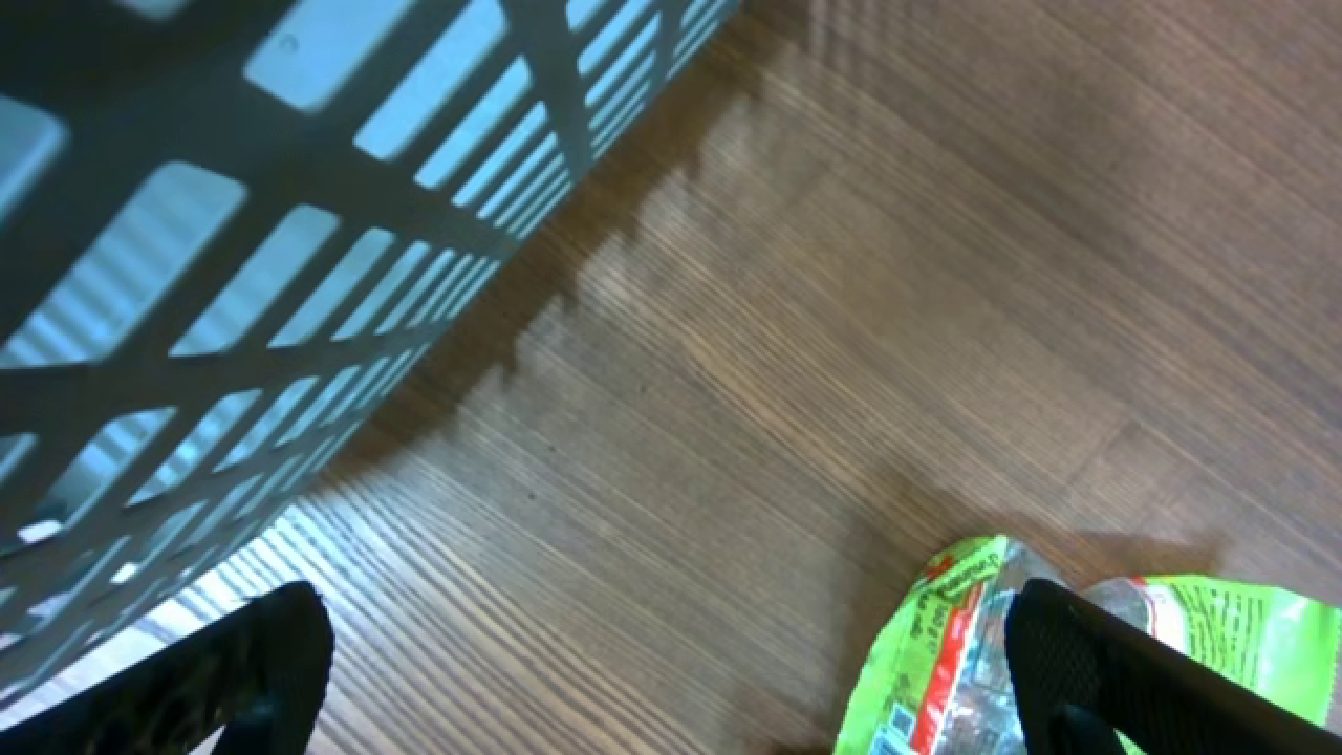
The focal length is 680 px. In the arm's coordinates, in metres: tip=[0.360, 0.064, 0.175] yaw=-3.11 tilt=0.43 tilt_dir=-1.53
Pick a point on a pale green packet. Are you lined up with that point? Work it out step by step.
Pale green packet: pixel (929, 703)
Spot straight below the gripper: (672, 450)
Error right in the image ~ 0.099 m
Error up in the image ~ -0.091 m
Image right, in the arm's axes = (cos(yaw), sin(yaw)) = (cos(-3.11), sin(-3.11)) = (-1.000, -0.032)
Image up, in the arm's axes = (-sin(yaw), cos(yaw)) = (0.032, -1.000)
Move = error right * image right + error up * image up = 0.099 * (-1.000, -0.032) + (-0.091) * (0.032, -1.000) = (-0.102, 0.088) m
Target = tip + move = (0.360, 0.064) + (-0.102, 0.088) = (0.258, 0.152) m
Length of the move = sqrt((-0.102)**2 + 0.088**2) = 0.135 m
Lined up (within 0.02 m)? 0.135 >= 0.02, so no
